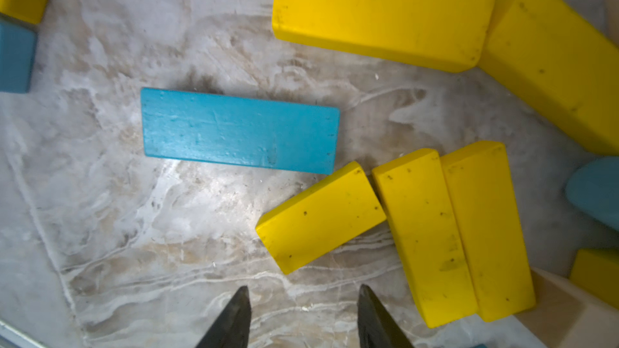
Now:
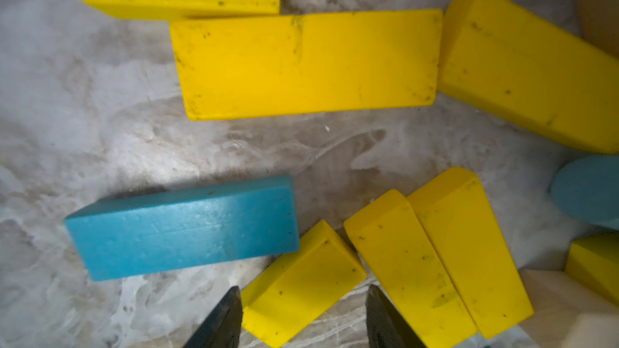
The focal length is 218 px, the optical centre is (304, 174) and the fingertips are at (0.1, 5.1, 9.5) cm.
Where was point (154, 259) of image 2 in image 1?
[206, 145]
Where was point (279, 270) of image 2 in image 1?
[307, 193]
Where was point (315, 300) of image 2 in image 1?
[334, 230]
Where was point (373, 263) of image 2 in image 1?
[394, 208]
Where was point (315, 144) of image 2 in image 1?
[363, 88]
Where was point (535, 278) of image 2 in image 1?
[541, 273]
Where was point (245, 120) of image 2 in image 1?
[309, 49]
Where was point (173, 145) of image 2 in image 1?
[243, 57]
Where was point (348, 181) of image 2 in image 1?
[384, 131]
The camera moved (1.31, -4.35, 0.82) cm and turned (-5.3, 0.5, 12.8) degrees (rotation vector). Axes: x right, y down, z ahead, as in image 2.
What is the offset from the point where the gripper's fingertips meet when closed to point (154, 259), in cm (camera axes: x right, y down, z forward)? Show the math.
Match in image 1: (206, 145)
Lens distortion: small
Without the rotation = (206, 145) rotated by (5.3, -0.5, -12.8) degrees = (196, 147)
Parallax in y = 147 - 259 = -112 px
Pixels from centre = 147 - 174 = -27 px
Depth = (focal length * move down - pixels from centre * move ahead) / parallax = (218 * (-4.35) - (-27) * 0.82) / (-112) = (-948.3 - (-22.14)) / (-112) = -926.16 / (-112) = 8.3 cm
Right of the camera ≈ -5.7 cm
Down from the camera ≈ 3.0 cm
Offset = (right, down, depth) - fingertips = (-5.7, 3.0, 8.3) - (0.1, 5.1, 9.5) = (-5.8, -2.1, -1.2) cm
Between the fingers? no
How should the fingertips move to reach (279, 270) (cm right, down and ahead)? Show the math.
Match in image 1: (307, 193)
Lens distortion: small
Without the rotation = (307, 193) rotated by (5.3, -0.5, -12.8) degrees = (307, 172)
Parallax in y = 172 - 270 = -98 px
Pixels from centre = 172 - 174 = -2 px
Depth = (focal length * move down - pixels from centre * move ahead) / parallax = (218 * (-4.35) - (-2) * 0.82) / (-98) = (-948.3 - (-1.64)) / (-98) = -946.66 / (-98) = 9.7 cm
Right of the camera ≈ -1.1 cm
Down from the camera ≈ 4.0 cm
Offset = (right, down, depth) - fingertips = (-1.1, 4.0, 9.7) - (0.1, 5.1, 9.5) = (-1.2, -1.1, 0.2) cm
Between the fingers? maybe
